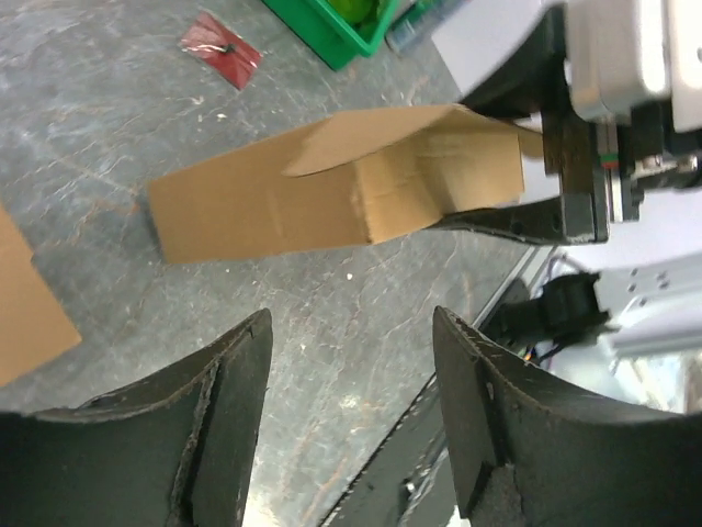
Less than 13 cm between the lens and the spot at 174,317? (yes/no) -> No
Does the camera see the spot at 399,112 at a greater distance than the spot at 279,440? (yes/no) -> No
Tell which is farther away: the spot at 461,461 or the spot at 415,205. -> The spot at 415,205
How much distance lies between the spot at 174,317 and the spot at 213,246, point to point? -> 8.4 cm
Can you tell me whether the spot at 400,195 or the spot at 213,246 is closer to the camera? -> The spot at 400,195
